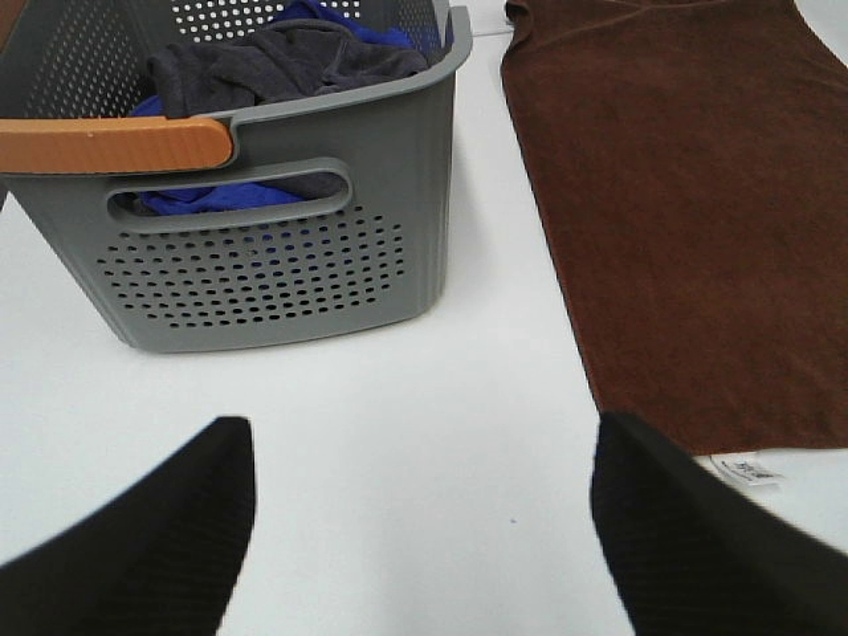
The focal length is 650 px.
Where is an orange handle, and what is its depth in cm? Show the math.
Position in the image: (111, 142)
Edge pixels: (115, 117), (116, 173)
Apparent size = √((116 − 115)² + (173 − 117)²) = 56 px
Physical size ≈ 2.5 cm
Distance = focal length × physical size / apparent size = 650 × 2.5 / 56 = 29.0 cm
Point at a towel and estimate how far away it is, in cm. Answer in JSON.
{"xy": [688, 212], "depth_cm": 51.3}
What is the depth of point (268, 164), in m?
0.31
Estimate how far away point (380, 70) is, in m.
0.50
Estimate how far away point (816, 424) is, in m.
0.39
